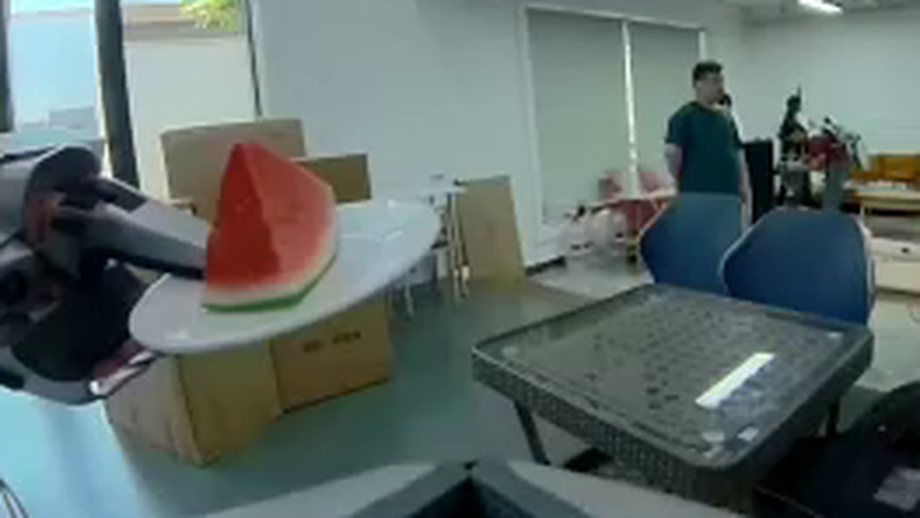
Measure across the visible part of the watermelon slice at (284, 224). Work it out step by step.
Physical size: about 5.4 cm
Endpoints: (215, 224), (334, 224)
Size in pixels = 334 - 215 = 119 px
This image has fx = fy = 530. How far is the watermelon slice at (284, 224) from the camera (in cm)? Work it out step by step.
Distance from the camera = focal length * physical size / size in pixels = 530 * 5.4 / 119 = 24.1 cm
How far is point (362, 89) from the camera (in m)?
3.77
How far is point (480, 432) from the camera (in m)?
1.90
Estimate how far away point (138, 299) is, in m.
0.25
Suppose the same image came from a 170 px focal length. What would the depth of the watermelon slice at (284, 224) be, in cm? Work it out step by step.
Distance from the camera = focal length * physical size / size in pixels = 170 * 5.4 / 119 = 7.7 cm
